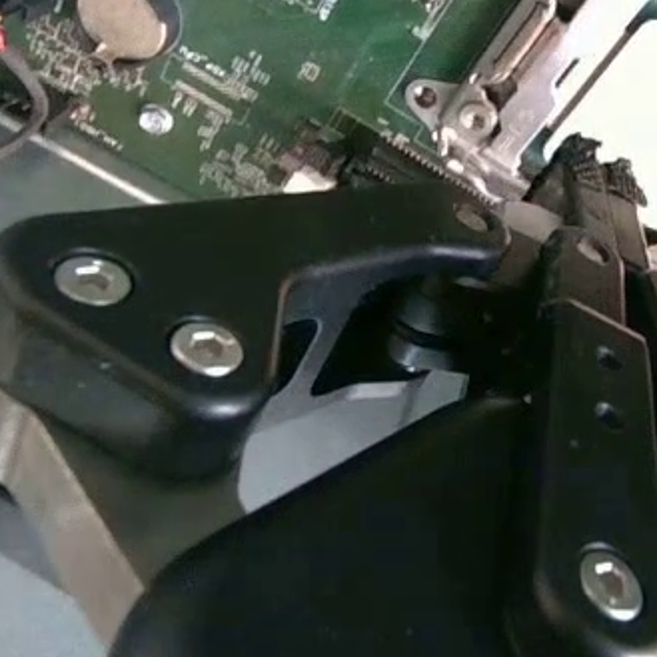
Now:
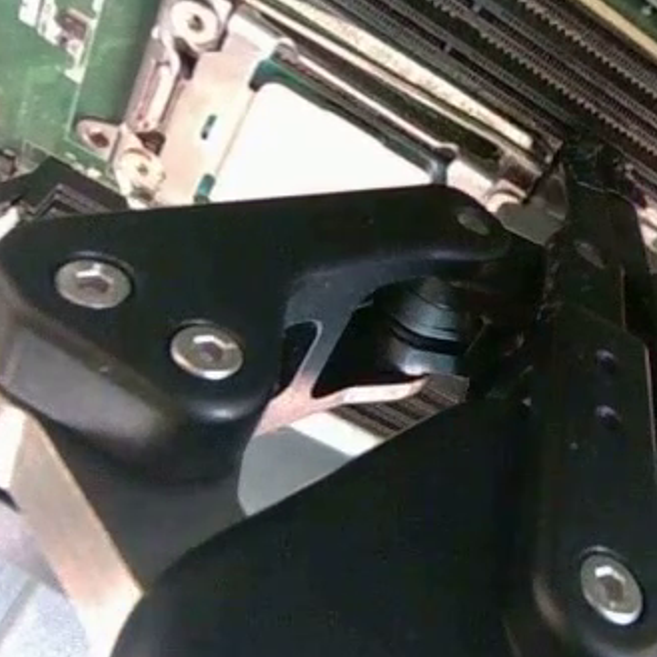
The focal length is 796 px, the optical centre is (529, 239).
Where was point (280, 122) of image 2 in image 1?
[650, 61]
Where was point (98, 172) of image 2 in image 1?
[407, 138]
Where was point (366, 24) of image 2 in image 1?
out of view
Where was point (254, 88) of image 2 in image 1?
[630, 29]
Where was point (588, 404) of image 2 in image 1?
on the gripper
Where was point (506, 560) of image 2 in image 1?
on the gripper
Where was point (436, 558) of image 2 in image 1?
on the gripper
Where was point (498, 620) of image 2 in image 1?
on the gripper
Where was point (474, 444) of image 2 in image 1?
on the gripper
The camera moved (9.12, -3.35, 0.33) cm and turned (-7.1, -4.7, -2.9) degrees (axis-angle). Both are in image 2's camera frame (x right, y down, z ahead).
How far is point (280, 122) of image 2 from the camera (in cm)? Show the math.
Match in image 1: (650, 61)
Lens distortion: small
With the camera's turn undone = (650, 61) rotated by (7.1, 4.7, 2.9) degrees = (736, -42)
Parallax in x = 736 − 280 = 456 px
Pixels from centre = 736 − 529 = 207 px
Depth = (focal length × move right − pixels from centre × move ahead) ÷ parallax = (796 × 9.12 − 207 × 0.33) ÷ 456 = (7259.52 − 68.31) ÷ 456 = 7191.21 ÷ 456 = 15.8 cm
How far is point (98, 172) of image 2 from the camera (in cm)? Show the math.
Match in image 1: (407, 138)
Lens distortion: small
With the camera's turn undone = (407, 138) rotated by (7.1, 4.7, 2.9) degrees = (479, 32)
Parallax in x = 479 − 98 = 381 px
Pixels from centre = 479 − 529 = -50 px
Depth = (focal length × move right − pixels from centre × move ahead) ÷ parallax = (796 × 9.12 − (-50) × 0.33) ÷ 381 = (7259.52 − (-16.5)) ÷ 381 = 7276.02 ÷ 381 = 19.1 cm
